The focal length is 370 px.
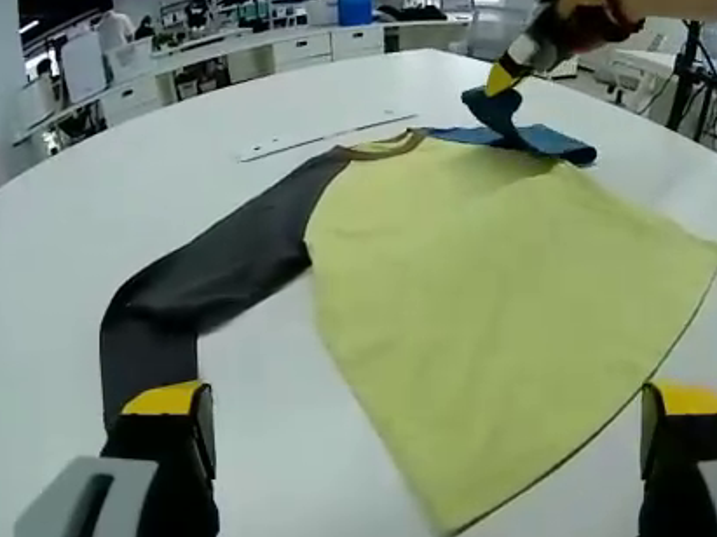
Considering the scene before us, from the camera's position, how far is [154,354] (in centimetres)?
24.8

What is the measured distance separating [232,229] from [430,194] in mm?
205

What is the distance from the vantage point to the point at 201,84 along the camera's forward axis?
4.07 m

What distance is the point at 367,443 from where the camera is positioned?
0.625ft

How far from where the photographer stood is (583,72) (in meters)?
3.85

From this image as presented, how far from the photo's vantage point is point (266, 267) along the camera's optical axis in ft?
1.00

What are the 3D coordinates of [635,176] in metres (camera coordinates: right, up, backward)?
(0.355, 0.114, -0.366)

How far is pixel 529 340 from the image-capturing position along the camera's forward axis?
22.2 centimetres

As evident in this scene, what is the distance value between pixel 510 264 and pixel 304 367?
0.581 feet

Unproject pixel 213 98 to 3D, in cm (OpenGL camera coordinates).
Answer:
(-39.7, 42.6, -84.0)

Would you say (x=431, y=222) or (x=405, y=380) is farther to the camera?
(x=431, y=222)

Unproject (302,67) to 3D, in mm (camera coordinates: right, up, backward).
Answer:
(-410, 1286, -2130)

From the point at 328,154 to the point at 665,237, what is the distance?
407 millimetres

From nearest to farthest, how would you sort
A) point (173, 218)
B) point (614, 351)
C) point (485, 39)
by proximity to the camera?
1. point (614, 351)
2. point (173, 218)
3. point (485, 39)

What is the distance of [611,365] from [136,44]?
8.212 ft

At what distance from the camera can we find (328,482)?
0.575ft

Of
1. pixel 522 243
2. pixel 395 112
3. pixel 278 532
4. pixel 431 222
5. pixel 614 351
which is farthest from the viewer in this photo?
pixel 395 112

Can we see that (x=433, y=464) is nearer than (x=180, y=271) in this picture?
Yes

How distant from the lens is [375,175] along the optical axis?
15.97 inches

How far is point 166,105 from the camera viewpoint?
203.6 centimetres

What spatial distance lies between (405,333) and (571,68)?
4.99 metres

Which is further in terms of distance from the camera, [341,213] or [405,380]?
[341,213]

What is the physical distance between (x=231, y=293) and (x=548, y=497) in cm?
25.9
